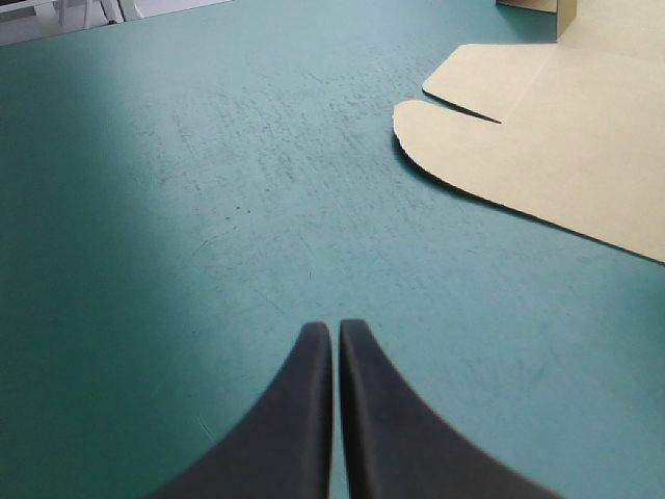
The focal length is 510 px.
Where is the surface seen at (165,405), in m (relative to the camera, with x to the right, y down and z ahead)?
(-0.091, 0.102, 0.290)

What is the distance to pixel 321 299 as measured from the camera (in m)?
0.34

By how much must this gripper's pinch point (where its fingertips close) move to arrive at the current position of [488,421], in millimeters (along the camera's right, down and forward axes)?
(84, 74, 156)

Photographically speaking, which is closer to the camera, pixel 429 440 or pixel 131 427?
pixel 429 440

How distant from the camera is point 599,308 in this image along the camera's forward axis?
12.84 inches

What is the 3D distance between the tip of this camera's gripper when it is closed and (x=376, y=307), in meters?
0.22

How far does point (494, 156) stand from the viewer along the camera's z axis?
44.2 cm

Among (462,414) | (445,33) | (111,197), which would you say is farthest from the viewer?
(445,33)

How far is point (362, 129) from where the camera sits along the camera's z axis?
483 mm

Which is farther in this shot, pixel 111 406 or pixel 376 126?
pixel 376 126

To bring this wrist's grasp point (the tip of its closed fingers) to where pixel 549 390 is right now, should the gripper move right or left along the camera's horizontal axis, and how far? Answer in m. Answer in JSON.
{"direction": "right", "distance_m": 0.121}

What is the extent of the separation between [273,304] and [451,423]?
0.429ft

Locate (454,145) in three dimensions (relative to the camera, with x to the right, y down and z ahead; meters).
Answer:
(0.112, -0.070, 0.457)

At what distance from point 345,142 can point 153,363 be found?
0.25 metres

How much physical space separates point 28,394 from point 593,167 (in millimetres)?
435

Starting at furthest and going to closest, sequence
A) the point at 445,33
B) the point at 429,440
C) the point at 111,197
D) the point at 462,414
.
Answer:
the point at 445,33
the point at 111,197
the point at 462,414
the point at 429,440

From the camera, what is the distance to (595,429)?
271mm

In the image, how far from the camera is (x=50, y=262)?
1.228 feet

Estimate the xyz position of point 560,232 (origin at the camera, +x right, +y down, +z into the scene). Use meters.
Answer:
(0.168, 0.006, 0.374)

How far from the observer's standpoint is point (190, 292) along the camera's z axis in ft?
1.14

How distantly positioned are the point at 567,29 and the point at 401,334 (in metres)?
0.48

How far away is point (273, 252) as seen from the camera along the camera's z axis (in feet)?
1.22

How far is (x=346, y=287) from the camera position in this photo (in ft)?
1.13

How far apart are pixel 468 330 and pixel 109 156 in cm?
34.6

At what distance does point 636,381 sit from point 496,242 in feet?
0.40

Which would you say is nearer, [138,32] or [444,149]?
[444,149]

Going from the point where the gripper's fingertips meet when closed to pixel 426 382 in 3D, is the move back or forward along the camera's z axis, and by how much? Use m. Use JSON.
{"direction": "forward", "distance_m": 0.173}
